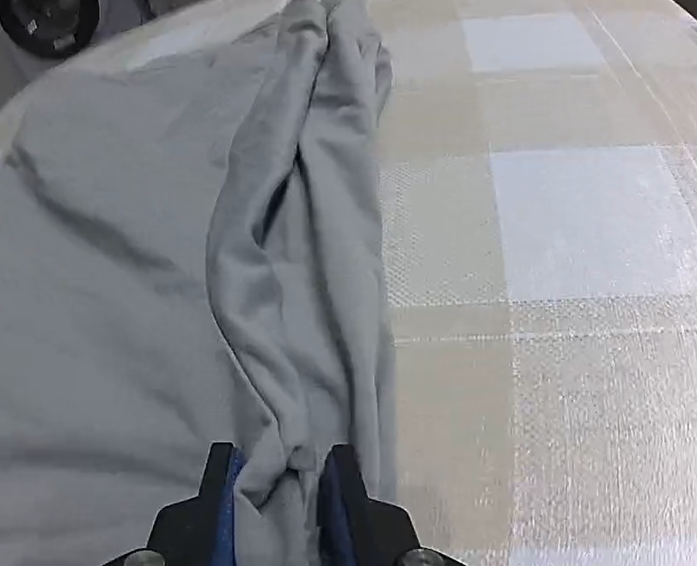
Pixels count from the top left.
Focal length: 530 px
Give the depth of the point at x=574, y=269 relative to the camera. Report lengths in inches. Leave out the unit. 7
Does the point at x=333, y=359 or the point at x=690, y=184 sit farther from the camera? point at x=690, y=184
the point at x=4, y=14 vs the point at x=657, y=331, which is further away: point at x=4, y=14
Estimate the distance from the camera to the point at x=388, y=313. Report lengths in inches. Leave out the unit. 7
